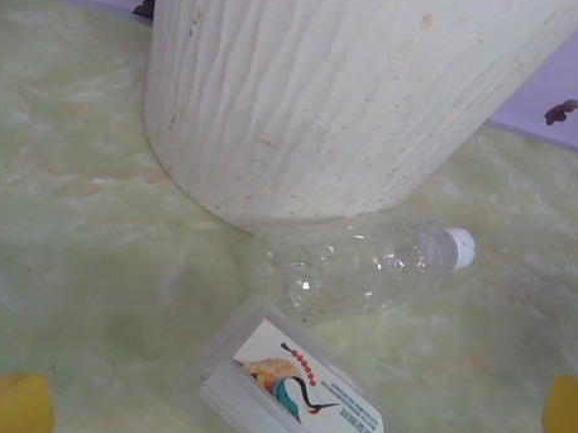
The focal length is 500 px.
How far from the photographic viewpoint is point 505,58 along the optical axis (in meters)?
0.229

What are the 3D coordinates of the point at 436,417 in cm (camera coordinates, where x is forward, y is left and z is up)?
(30.9, -9.2, -12.5)

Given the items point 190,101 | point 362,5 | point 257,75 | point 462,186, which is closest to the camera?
point 362,5

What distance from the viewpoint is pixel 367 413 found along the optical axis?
0.746 feet

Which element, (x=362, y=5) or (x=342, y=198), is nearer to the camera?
(x=362, y=5)

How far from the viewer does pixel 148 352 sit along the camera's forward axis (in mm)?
267

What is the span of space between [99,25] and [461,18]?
1.051ft

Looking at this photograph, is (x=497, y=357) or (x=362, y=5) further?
(x=497, y=357)

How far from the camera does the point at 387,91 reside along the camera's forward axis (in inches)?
9.20

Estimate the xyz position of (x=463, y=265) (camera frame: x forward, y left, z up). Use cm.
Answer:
(35.0, -12.3, -3.4)

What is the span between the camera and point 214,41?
0.247m

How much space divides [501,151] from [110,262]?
0.425m

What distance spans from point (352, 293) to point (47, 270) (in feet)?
0.554

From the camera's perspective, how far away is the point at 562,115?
60.7 cm

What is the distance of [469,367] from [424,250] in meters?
0.098

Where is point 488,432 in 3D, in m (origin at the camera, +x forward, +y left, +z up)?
(0.316, -0.128, -0.138)

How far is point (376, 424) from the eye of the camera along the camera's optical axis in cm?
22.6

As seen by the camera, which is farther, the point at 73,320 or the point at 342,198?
the point at 342,198

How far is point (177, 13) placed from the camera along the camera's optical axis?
262 millimetres

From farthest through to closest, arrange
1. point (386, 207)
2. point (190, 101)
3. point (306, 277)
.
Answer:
point (386, 207)
point (190, 101)
point (306, 277)

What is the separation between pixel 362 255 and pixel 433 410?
115 mm

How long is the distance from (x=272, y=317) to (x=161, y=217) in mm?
123

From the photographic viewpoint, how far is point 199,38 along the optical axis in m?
0.254
